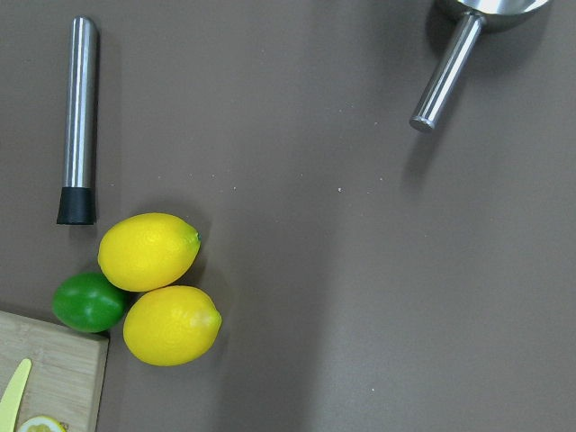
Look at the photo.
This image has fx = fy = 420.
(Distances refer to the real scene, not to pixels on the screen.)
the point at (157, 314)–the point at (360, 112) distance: 244 millimeters
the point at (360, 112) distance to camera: 371 millimeters
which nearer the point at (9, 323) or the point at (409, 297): the point at (409, 297)
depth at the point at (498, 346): 341 millimeters
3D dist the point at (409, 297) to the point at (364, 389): 89 millimeters
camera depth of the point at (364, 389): 360 millimeters
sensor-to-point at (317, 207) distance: 374 millimeters
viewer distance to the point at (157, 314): 338 millimeters
